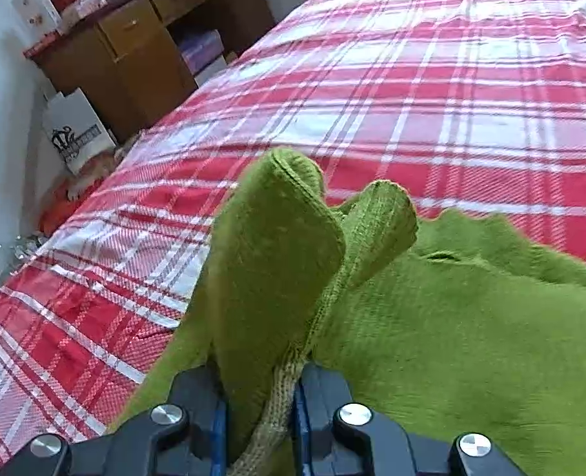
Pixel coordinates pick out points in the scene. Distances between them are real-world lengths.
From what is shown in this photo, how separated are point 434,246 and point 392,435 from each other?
0.490ft

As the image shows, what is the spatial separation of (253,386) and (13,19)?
2.028m

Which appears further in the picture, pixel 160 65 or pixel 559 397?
pixel 160 65

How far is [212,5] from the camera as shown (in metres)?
1.735

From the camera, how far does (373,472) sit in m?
0.062

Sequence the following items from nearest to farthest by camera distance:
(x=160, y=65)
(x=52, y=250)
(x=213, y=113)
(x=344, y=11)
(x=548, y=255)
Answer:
(x=548, y=255), (x=52, y=250), (x=213, y=113), (x=344, y=11), (x=160, y=65)

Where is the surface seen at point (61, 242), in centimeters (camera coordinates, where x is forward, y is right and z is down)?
(33.4, -22.0, 0.4)

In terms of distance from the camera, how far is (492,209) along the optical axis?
8.52 inches

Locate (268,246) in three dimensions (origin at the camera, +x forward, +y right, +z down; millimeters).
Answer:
(90, -6, 2)

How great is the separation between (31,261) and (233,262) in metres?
0.367

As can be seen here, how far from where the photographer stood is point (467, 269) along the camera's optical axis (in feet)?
0.609

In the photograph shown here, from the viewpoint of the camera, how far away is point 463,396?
14.3 centimetres

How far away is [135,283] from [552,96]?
37.1 centimetres

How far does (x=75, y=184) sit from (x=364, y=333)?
5.604 feet

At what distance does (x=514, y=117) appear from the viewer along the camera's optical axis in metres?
0.266

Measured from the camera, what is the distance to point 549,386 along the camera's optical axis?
5.17 inches

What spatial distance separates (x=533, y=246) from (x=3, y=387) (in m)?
0.367

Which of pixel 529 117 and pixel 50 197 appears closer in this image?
pixel 529 117

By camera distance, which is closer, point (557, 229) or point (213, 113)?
point (557, 229)

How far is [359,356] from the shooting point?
0.172 metres

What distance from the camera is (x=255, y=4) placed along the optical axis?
188.3cm

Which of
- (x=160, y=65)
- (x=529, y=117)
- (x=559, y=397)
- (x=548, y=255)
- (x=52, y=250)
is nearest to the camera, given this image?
(x=559, y=397)

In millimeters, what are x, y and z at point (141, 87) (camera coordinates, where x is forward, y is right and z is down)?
(1408, -588, -599)
